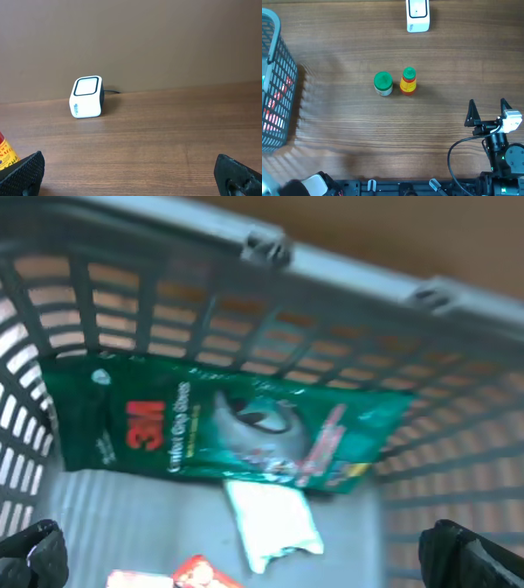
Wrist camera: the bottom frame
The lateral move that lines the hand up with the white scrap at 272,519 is 2.4 cm right.
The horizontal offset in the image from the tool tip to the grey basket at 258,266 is 0.6 cm right.
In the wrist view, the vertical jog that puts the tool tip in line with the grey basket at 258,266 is 5.1 cm up.
